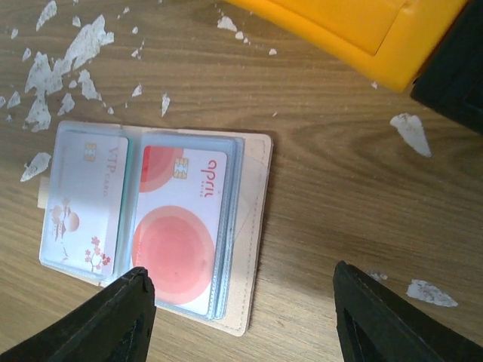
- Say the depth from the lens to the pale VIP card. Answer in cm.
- That's 18.6 centimeters.
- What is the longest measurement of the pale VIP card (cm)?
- It's 8.6 centimeters long.
